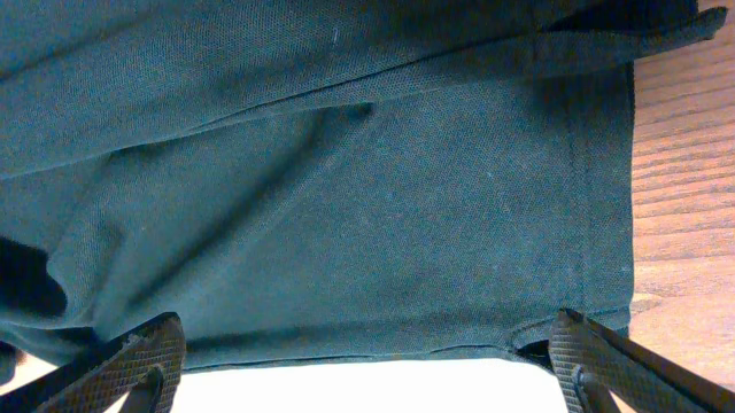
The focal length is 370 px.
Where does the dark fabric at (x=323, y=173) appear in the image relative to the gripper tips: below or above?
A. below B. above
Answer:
B
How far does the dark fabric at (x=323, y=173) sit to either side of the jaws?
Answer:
1.7cm to the left
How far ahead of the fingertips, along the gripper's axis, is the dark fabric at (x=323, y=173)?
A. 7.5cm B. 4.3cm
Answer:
A
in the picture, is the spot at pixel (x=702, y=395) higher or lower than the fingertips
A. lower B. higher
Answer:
A
